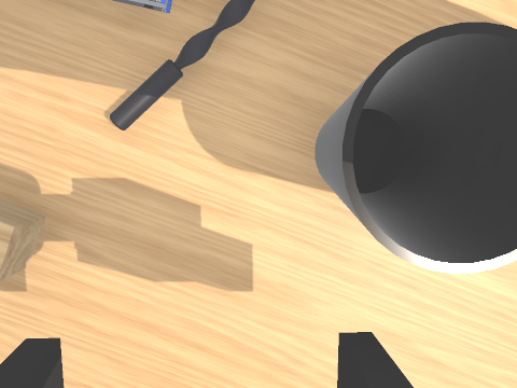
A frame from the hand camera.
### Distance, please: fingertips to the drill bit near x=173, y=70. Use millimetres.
Approximately 132 mm.

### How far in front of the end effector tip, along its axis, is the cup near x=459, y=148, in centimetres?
Roughly 2.5 cm.

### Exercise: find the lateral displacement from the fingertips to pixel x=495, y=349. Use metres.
0.158 m to the right, approximately.

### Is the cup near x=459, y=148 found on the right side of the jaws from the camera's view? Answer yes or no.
yes

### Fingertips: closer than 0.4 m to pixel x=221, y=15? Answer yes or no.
yes

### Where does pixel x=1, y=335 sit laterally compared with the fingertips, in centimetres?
Something like 11.6 cm to the left.

